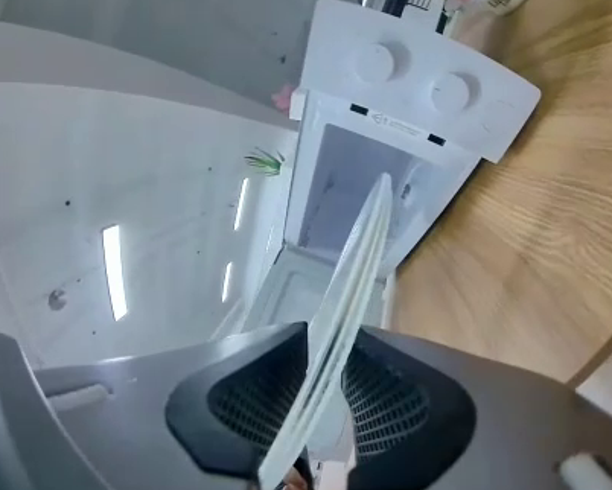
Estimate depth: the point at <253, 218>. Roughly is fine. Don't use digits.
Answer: Eighteen feet
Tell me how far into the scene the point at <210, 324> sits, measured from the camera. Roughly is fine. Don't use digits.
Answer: Nineteen feet
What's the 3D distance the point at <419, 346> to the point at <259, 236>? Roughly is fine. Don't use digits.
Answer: Nineteen feet
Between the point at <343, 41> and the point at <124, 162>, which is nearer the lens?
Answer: The point at <343, 41>
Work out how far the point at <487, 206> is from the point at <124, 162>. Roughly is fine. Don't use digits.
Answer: Eleven feet
